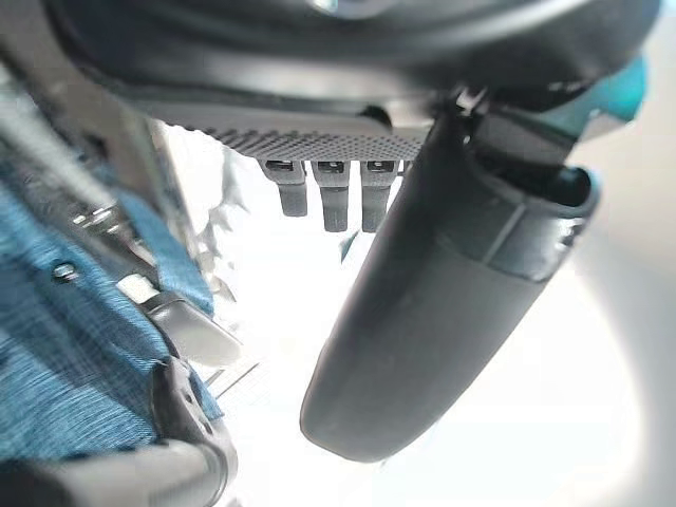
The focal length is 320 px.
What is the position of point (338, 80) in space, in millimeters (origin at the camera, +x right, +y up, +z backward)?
(-3, 32, -56)

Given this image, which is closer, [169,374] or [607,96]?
[607,96]

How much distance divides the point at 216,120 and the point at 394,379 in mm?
70

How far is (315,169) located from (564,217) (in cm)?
11.0

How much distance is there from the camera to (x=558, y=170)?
2.38 inches

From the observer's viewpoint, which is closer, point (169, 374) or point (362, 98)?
point (362, 98)

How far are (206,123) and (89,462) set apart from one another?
4.88 inches

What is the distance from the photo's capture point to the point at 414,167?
65 millimetres

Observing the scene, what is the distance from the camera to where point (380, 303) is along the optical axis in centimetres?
7.0

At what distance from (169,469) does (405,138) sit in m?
0.18

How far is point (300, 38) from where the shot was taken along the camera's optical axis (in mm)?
52

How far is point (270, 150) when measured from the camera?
3.75 inches

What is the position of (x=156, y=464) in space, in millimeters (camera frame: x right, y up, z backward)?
(-91, -92, -147)

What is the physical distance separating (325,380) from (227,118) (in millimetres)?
66

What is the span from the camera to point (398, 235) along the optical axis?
6.6cm

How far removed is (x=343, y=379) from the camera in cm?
8.0

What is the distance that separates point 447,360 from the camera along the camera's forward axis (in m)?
0.07

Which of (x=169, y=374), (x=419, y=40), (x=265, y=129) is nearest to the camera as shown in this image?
(x=419, y=40)

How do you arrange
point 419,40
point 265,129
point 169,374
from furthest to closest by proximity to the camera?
point 169,374 → point 265,129 → point 419,40

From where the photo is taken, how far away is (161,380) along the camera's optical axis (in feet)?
0.81

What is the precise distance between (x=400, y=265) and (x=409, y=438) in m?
0.05

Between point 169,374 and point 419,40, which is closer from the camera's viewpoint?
point 419,40

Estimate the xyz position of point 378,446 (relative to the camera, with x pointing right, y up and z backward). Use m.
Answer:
(0.007, -0.050, -0.088)
